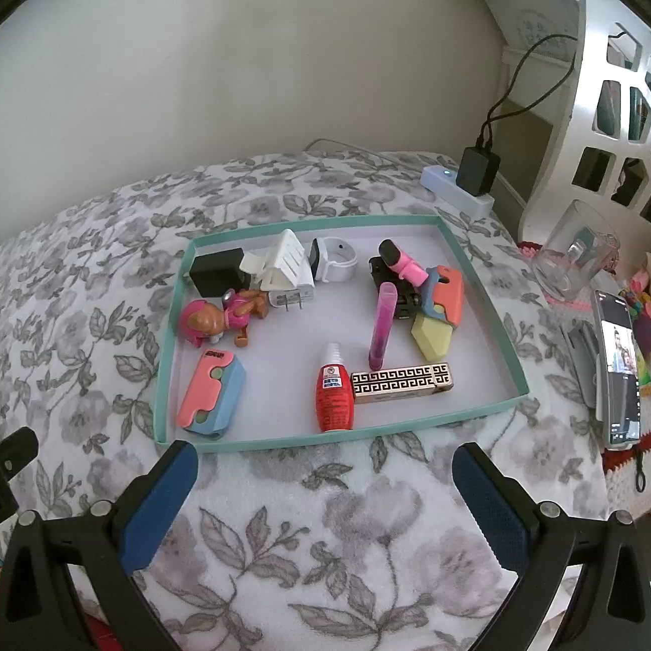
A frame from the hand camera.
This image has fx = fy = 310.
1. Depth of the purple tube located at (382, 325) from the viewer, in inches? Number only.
8.0
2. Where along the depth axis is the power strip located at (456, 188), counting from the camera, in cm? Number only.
36.5
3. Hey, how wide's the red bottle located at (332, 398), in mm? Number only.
27
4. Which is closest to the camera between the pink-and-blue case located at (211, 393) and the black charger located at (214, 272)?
pink-and-blue case
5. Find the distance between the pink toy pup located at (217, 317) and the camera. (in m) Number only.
0.249
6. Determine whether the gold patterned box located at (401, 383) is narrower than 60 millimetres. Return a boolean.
True
